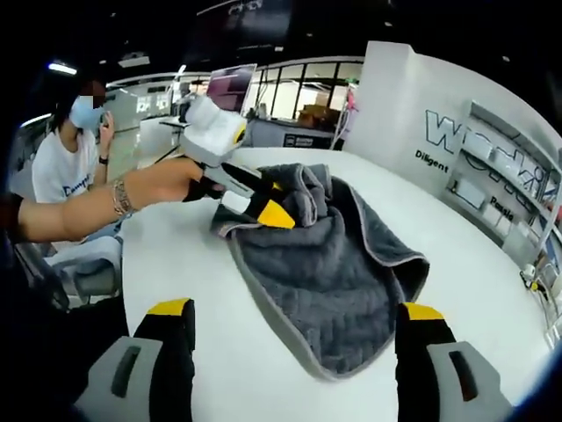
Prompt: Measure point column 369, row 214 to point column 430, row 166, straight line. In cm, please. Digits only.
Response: 250.1

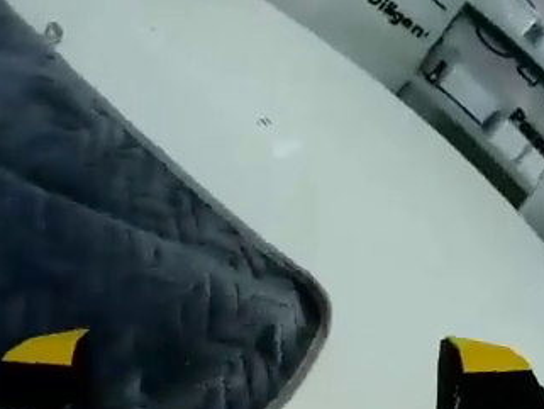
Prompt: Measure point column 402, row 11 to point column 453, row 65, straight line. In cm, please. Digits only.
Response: 59.8

